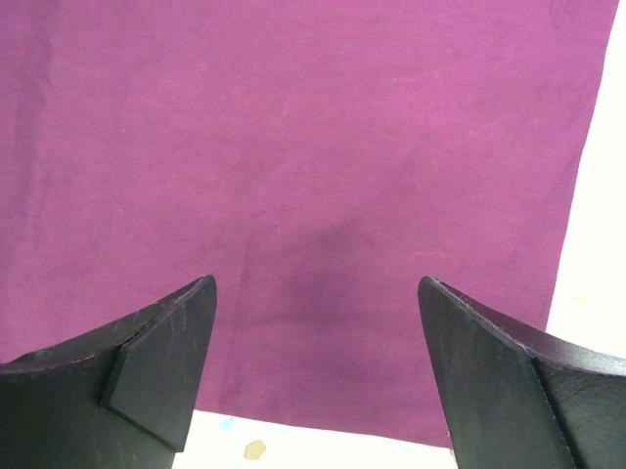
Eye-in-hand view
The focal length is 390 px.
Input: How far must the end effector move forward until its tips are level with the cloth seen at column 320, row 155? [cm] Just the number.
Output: 9.3
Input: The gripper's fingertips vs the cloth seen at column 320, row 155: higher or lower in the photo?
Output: lower
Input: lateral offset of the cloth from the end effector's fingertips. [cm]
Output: right: 0.1
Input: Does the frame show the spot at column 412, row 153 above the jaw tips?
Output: yes
